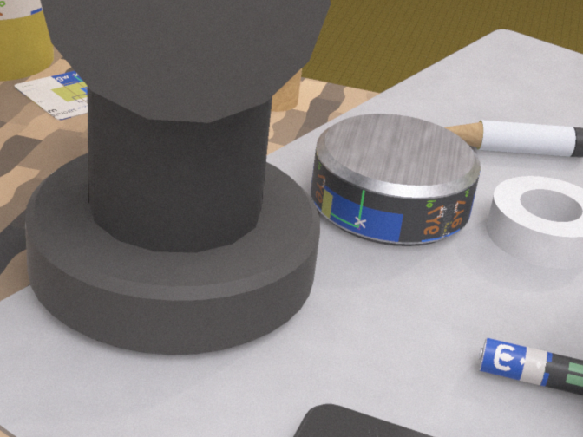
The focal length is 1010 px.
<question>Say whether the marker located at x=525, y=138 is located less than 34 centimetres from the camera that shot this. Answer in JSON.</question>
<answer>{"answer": false}</answer>
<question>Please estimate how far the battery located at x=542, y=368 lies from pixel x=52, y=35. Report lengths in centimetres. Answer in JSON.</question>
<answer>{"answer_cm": 23.3}</answer>
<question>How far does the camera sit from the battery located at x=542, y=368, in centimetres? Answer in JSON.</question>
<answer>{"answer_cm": 41.4}</answer>
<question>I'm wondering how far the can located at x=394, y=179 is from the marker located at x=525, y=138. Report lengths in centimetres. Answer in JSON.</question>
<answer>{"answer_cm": 13.7}</answer>
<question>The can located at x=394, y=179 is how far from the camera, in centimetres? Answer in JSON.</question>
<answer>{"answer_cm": 48.8}</answer>
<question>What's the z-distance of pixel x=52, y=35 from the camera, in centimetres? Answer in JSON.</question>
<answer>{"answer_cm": 34.6}</answer>
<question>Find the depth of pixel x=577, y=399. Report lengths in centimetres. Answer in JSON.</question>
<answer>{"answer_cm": 41.7}</answer>
